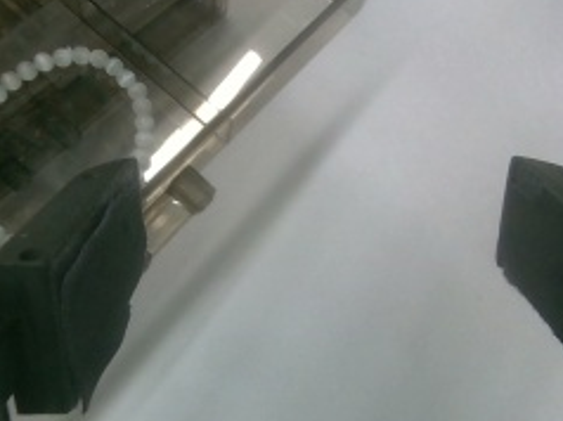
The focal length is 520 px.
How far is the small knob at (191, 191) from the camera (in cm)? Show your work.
True span ~ 1.2 cm
Endpoints: (177, 177), (207, 207)
Apparent span = sqrt((207 - 177)**2 + (207 - 177)**2) = 42 px
Distance from the camera = focal length * true span / apparent span = 520 * 1.2 / 42 = 14.9 cm
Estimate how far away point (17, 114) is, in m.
0.19
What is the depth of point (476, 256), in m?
0.24
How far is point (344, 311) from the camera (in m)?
0.22
